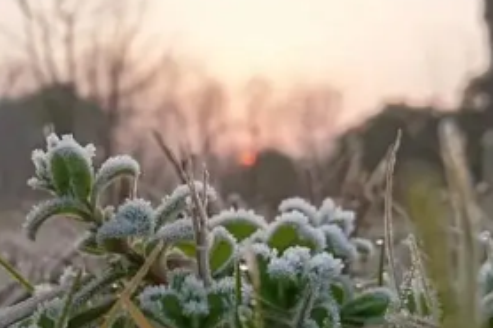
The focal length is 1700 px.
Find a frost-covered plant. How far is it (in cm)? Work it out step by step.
Position in the image: (213, 273)
Edges: (32, 213), (383, 323)
Span in the image = sqrt((383 - 32)^2 + (323 - 213)^2) = 368 px
Real span ≈ 9.3 cm
Distance = focal length * real span / span in the image = 1700 * 9.3 / 368 = 43.0 cm
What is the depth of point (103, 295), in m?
0.457
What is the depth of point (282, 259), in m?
0.419
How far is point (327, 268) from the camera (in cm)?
41.6
